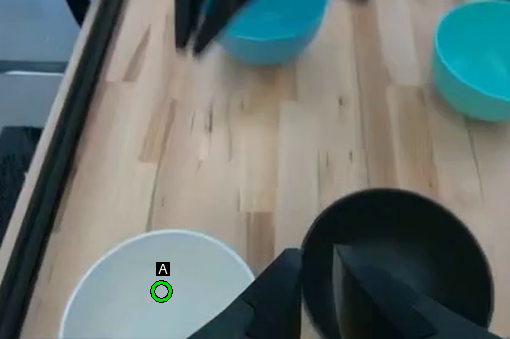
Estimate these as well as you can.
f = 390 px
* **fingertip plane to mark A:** 20.2 cm.
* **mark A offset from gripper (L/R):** 11.6 cm left.
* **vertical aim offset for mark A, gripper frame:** 14.4 cm down.
